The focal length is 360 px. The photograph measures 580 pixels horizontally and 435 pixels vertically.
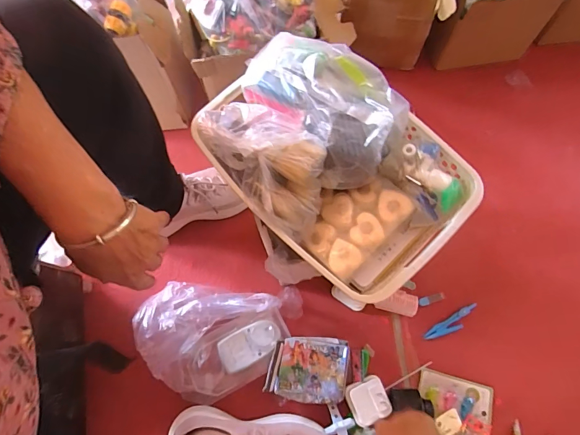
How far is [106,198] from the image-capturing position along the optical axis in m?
0.270

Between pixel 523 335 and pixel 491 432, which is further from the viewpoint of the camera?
pixel 523 335

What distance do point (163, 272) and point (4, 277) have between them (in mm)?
447

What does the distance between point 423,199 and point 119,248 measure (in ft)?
0.980

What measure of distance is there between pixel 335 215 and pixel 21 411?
0.308 meters

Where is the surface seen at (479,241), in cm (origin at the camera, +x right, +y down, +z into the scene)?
(36.6, 4.7, 70.3)

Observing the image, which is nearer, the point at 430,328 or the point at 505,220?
the point at 430,328

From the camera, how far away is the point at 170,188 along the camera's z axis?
623 millimetres

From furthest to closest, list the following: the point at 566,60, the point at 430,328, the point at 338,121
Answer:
the point at 566,60
the point at 430,328
the point at 338,121

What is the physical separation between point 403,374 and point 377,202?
36.4 centimetres

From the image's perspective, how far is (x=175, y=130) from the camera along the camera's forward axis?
76.6cm

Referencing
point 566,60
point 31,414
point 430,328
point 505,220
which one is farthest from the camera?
point 566,60

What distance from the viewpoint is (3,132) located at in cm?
24.0

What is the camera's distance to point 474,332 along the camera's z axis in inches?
25.34

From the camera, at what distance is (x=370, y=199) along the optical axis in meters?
0.408

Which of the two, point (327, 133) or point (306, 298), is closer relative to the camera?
point (327, 133)

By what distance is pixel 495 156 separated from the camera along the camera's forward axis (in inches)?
30.19

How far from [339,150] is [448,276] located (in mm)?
431

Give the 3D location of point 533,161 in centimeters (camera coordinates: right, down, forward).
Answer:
(51.6, -11.9, 77.2)

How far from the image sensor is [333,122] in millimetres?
366

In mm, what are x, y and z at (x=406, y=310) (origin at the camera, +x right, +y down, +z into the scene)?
(203, 161, 632)

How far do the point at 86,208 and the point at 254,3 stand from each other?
1.477 ft

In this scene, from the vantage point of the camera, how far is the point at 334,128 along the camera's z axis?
365 millimetres
